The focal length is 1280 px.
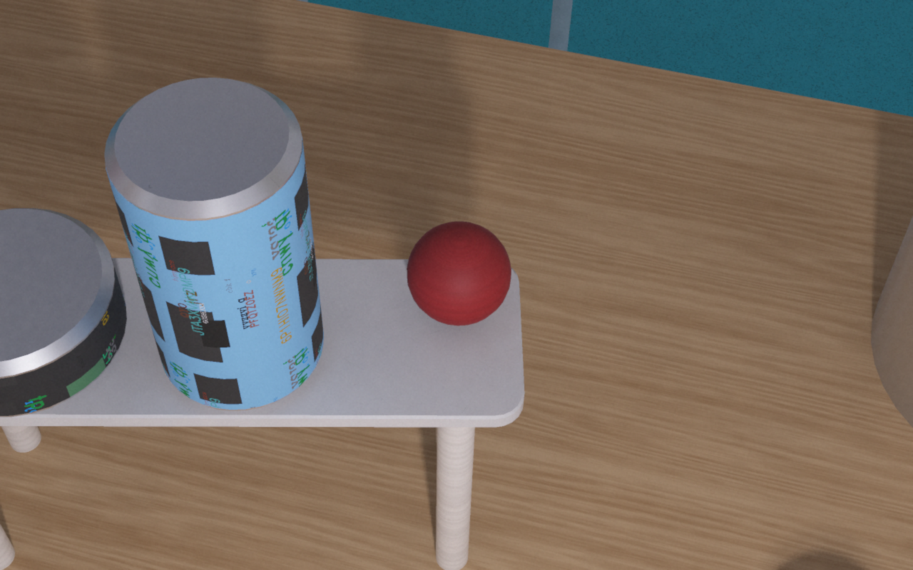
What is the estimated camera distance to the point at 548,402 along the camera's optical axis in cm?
67.4

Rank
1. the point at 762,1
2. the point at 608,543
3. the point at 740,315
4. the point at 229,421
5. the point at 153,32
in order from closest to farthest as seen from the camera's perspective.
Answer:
the point at 229,421 → the point at 608,543 → the point at 740,315 → the point at 153,32 → the point at 762,1

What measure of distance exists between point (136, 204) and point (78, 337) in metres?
0.095

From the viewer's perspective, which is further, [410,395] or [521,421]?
[521,421]

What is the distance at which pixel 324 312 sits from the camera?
0.536 meters

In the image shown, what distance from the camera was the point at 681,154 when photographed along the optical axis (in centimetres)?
78.8

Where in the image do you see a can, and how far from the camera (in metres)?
(220, 239), 0.420 metres

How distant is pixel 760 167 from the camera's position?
782 millimetres

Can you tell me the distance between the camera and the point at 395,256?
0.734 m

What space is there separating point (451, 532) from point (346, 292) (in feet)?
0.409

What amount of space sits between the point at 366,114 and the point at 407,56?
0.060 metres

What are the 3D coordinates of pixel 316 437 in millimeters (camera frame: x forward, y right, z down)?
(658, -72, 78)

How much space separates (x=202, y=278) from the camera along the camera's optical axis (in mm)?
435

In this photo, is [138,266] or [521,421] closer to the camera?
[138,266]

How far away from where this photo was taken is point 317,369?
1.699ft

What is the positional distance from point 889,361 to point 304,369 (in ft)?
1.092

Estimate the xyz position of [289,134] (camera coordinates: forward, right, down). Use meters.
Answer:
(0.430, -0.056, -0.051)

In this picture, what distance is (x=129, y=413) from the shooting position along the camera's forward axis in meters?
0.503
